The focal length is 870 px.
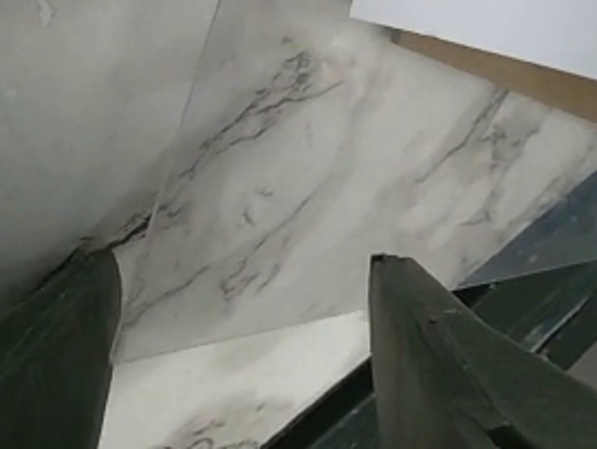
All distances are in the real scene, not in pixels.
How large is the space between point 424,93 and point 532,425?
4.99 inches

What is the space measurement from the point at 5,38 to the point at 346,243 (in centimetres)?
11.1

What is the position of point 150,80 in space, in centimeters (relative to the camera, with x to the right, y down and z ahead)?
(-2.3, -2.3, 13.5)

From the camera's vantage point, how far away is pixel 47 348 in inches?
3.98

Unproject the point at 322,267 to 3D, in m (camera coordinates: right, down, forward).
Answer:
(0.006, 0.010, 0.206)

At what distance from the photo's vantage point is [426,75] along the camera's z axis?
0.191 metres

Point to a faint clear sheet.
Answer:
[335,148]

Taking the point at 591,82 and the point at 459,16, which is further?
the point at 591,82

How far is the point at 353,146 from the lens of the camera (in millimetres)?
187

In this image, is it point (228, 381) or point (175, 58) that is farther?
point (228, 381)

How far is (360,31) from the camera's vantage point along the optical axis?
6.53 inches

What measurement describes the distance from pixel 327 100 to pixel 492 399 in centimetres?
9.7

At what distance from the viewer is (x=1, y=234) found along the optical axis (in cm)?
13.1

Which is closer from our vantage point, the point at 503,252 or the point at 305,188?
the point at 305,188

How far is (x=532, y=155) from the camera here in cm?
25.7

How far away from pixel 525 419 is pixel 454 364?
0.62 inches

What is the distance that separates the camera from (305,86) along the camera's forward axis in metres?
0.163

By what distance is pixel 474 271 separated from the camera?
275 mm
